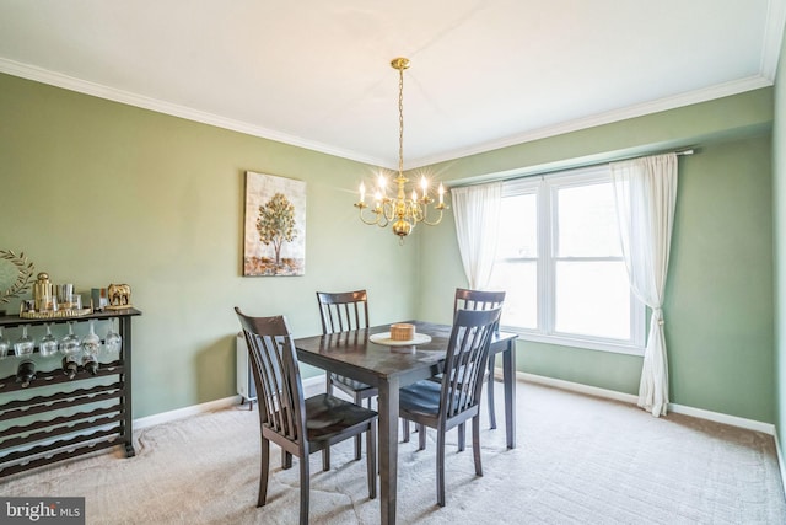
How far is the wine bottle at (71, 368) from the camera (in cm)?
247.7
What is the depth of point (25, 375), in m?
2.354
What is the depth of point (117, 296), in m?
2.746
